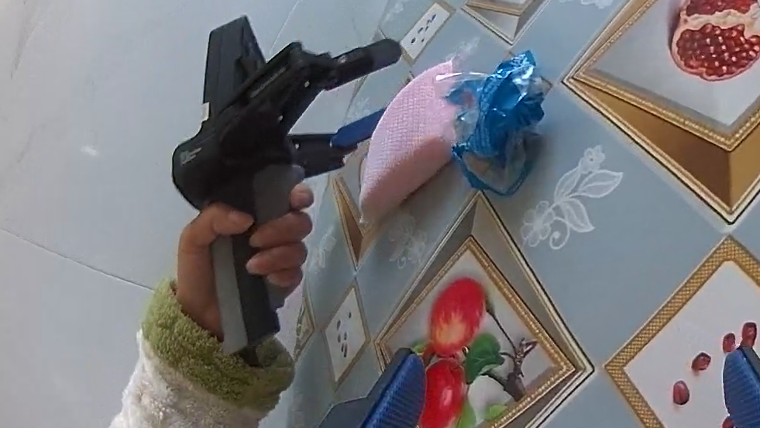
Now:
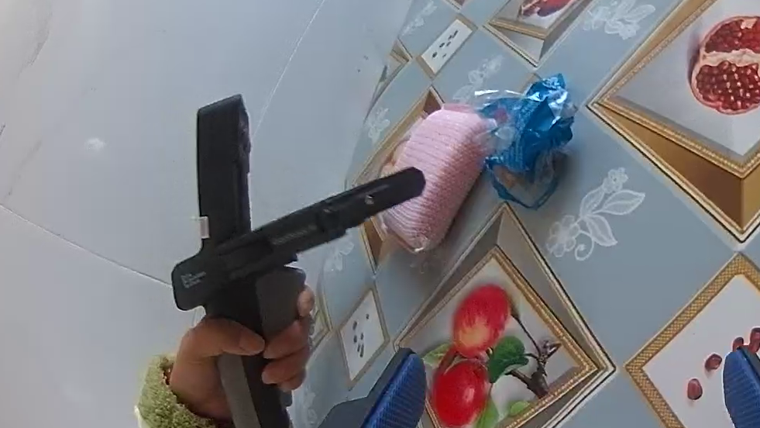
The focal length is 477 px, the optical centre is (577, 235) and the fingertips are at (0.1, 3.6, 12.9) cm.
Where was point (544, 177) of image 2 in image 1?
[515, 161]
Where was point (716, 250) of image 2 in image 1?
[702, 234]
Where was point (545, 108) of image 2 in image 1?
[509, 84]
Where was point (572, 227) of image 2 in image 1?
[547, 213]
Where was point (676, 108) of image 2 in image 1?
[656, 78]
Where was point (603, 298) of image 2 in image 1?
[581, 291]
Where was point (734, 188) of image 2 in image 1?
[721, 163]
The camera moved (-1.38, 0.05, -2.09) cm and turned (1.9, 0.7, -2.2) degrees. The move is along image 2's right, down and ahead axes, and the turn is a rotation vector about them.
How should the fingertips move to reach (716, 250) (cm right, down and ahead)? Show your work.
Match in image 1: (702, 234)
Lens distortion: too large to triangulate
Depth by eye ≈ 18.7 cm
Right of the camera ≈ 5.6 cm
Down from the camera ≈ 0.6 cm
From the fingertips = (right, down, depth) - fingertips = (5.6, 0.6, 18.7) - (0.1, 3.6, 12.9) = (5.5, -3.0, 5.8) cm
Would closing now pinch that exact spot? no
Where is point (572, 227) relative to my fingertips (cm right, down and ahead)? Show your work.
Match in image 1: (547, 213)
Lens distortion: small
Without the rotation = (547, 213) rotated by (-1.9, -0.7, 2.2) degrees = (542, 228)
Shift in x = 542 - 572 = -30 px
Pixels from centre = 542 - 577 = -35 px
Depth = (focal length · move right - pixels from centre · move ahead) / shift = (477 · (-1.38) - (-35) · (-2.09)) / (-30) = (-658.26 - 73.15) / (-30) = -731.41 / (-30) = 24.4 cm
Right of the camera = (x - centre x) · depth / focal length = (572 - 577) · 24.4 / 477 = -0.3 cm
Down from the camera = (y - centre y) · depth / focal length = (227 - 235) · 24.4 / 477 = -0.4 cm
From the fingertips = (right, down, depth) - fingertips = (-0.3, -0.4, 24.4) - (0.1, 3.6, 12.9) = (-0.4, -4.0, 11.5) cm
Would closing now pinch that exact spot? no
